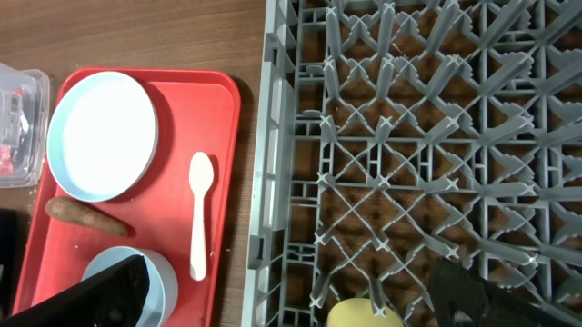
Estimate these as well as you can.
<question>Range to the point at 62,232 (metres)?</question>
<answer>Around 0.422 m.</answer>
<question>Please tell me the depth of the point at 104,41 as seen from the camera. Measure in metres.</question>
<answer>It's roughly 0.452 m from the lens.</answer>
<question>what depth is the point at 188,202 at
Measure in metres.</question>
<answer>Maybe 0.380 m.</answer>
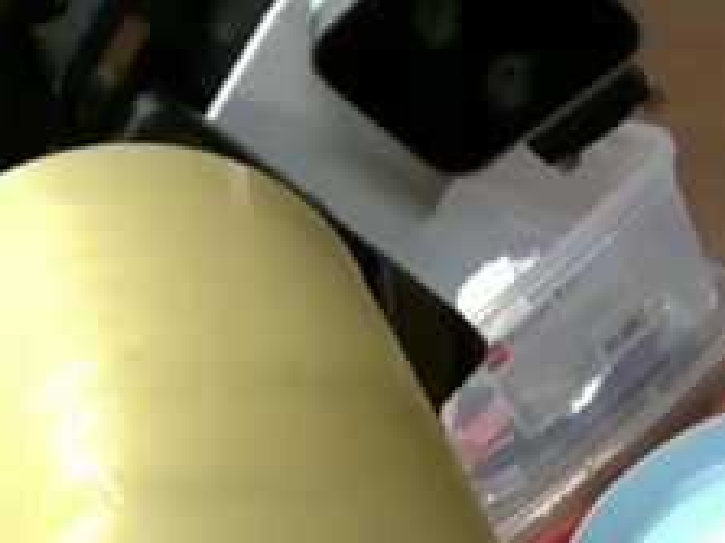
<question>Range to the point at 235,271 (metres)?</question>
<answer>Around 0.113 m.</answer>
<question>Please tell me the depth of the point at 30,66 as seen from the camera. Measure in metres.</question>
<answer>It's roughly 0.239 m from the lens.</answer>
<question>what depth is the point at 664,466 at
Measure in metres.</question>
<answer>Maybe 0.466 m.</answer>
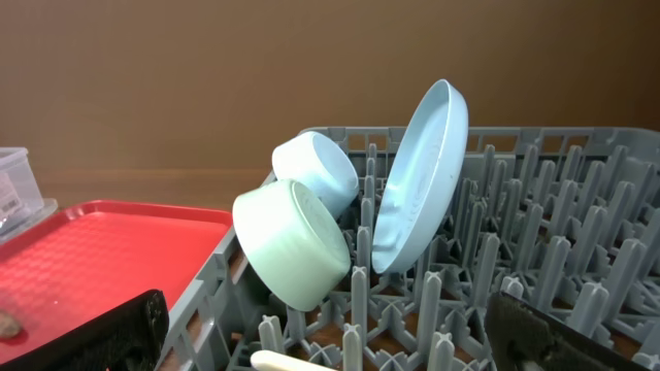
<question>Range to the point at 258,66 (metres)?</question>
<answer>Around 0.565 m.</answer>
<question>Please tell me the depth of the point at 158,160 as seen from the camera. Measure in metres.</question>
<answer>It's roughly 0.667 m from the lens.</answer>
<question>what depth is the point at 596,210 at
Measure in metres.</question>
<answer>Maybe 0.300 m.</answer>
